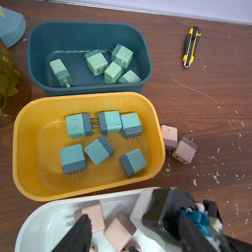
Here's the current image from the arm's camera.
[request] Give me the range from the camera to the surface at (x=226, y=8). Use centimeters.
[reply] 52.8 cm
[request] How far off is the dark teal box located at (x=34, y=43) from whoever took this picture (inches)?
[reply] 12.4 in
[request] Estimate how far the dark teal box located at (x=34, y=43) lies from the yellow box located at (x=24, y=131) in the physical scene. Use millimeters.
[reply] 180 mm
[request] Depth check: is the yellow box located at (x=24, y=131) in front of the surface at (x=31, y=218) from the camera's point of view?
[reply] Nope
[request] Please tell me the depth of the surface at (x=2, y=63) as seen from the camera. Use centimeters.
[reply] 26.0 cm
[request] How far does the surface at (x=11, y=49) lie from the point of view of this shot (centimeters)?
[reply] 36.7 cm
